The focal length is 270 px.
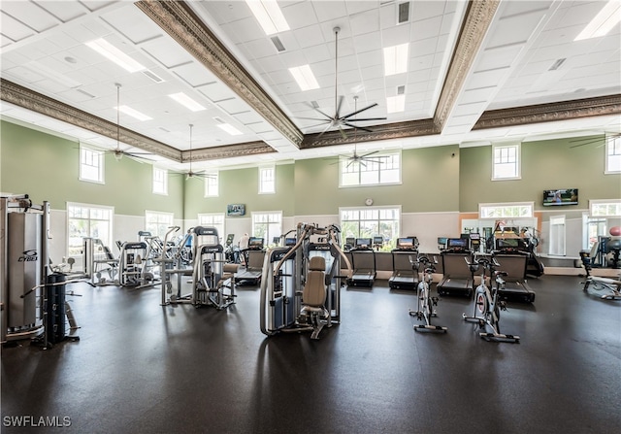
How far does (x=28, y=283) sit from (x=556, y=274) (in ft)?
48.3

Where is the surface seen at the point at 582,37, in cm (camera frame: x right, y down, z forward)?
(545, -360, 544)

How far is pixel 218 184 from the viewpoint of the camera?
49.1 ft

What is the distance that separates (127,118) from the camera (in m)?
9.57

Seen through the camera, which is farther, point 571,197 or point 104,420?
point 571,197

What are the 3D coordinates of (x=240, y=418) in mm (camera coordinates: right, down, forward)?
(-609, 1747, 2350)

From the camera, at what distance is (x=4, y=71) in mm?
6680

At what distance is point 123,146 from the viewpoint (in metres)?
11.1

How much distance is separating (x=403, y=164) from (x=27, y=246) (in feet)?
37.0

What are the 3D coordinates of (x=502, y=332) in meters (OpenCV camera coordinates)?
(3.08, 1.85, 4.36)

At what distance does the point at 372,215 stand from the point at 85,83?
10490 millimetres

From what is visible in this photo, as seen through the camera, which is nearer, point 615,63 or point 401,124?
point 615,63

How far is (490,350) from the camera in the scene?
3.74 metres

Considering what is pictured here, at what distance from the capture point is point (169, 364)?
3.32 m

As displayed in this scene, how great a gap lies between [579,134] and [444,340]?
1124cm

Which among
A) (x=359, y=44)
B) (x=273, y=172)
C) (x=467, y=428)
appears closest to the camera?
(x=467, y=428)

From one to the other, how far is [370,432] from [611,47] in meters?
8.79

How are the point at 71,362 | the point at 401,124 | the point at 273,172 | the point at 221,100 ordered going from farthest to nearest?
1. the point at 273,172
2. the point at 401,124
3. the point at 221,100
4. the point at 71,362

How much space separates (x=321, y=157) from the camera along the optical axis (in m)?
12.6

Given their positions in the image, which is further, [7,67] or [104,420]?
[7,67]

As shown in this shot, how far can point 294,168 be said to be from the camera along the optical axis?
43.8 ft

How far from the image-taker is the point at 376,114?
942cm

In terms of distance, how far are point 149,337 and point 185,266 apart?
752 centimetres
